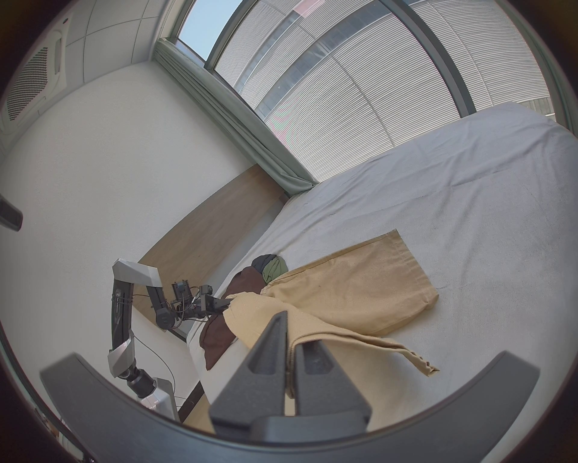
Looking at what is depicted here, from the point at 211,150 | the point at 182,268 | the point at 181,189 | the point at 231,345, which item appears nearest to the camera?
the point at 231,345

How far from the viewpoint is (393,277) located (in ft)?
0.88

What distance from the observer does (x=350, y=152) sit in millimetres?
1089

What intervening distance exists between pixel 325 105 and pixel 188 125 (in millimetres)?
1166

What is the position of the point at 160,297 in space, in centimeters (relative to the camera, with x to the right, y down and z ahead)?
(-40.2, 20.6, 38.1)

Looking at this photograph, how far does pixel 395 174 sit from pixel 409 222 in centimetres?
34.8

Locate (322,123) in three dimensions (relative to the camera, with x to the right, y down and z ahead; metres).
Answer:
(0.258, -0.823, 1.021)

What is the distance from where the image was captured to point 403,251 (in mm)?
301

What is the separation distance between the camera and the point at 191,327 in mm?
734

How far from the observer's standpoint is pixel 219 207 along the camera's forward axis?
3.624 ft

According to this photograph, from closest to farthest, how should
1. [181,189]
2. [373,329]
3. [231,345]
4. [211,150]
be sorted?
[373,329] < [231,345] < [181,189] < [211,150]

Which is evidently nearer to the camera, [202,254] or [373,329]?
[373,329]

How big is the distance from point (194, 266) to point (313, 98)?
1.43 metres

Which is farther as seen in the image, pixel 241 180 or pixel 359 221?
pixel 241 180

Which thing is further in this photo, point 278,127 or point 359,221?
point 278,127

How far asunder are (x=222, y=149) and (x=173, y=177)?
51.9 cm

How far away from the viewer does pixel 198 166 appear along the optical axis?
42.92 inches

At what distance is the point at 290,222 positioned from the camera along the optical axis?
95.6 cm

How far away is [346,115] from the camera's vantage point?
2.982 feet

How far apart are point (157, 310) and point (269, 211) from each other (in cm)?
111.5

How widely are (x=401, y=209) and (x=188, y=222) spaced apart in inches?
45.30

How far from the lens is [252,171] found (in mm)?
1361

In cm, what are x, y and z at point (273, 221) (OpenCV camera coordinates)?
(-12.7, -9.7, 135.6)
